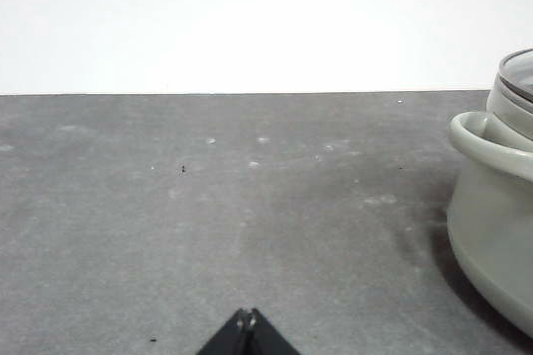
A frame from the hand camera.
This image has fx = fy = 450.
Q1. Measure the gap from the fingertips to the lid. In meters, please. No need to be exact.
A1. 0.30 meters

Q2. Guess how far the pot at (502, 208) is from the lens. In meters, please. No need to be exact.
A2. 0.26 meters

Q3. Side offset from my fingertips to the pot? In meters, please. No need to be exact.
A3. Right: 0.14 meters

